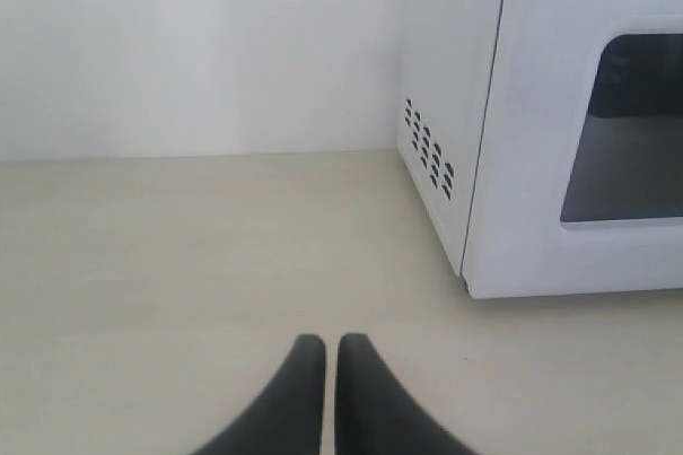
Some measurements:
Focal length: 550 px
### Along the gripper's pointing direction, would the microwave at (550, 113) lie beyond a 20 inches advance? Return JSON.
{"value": false}

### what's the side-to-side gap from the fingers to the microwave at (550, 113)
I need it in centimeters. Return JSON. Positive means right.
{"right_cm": 11.8}

